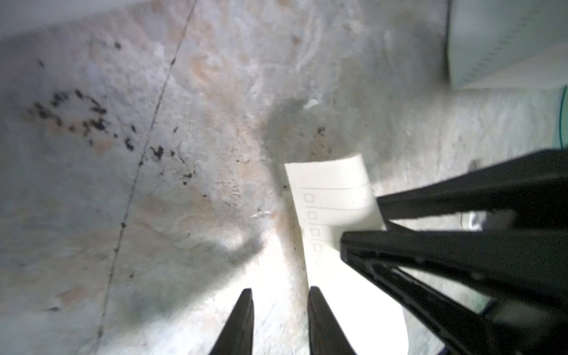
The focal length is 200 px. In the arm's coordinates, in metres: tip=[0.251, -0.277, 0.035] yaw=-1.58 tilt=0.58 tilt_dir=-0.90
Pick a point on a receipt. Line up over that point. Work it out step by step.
Receipt: pixel (332, 197)
Going straight down, the gripper lands at: (260, 266)
Offset right in the image ≈ 0.028 m
Offset up in the image ≈ 0.041 m
Image right, in the arm's axes = (cos(yaw), sin(yaw)) = (cos(-1.58), sin(-1.58)) = (-0.009, -1.000)
Image up, in the arm's axes = (-sin(yaw), cos(yaw)) = (1.000, -0.009)
Move = offset right × image right + offset up × image up = 0.028 × (-0.009, -1.000) + 0.041 × (1.000, -0.009) = (0.041, -0.028) m
Target = tip + move = (0.251, -0.277) + (0.041, -0.028) = (0.292, -0.305) m
Length of the move = √(0.041² + (-0.028)²) = 0.050 m
Lined up before moving (within 0.02 m)? 0.050 ≥ 0.02, so no
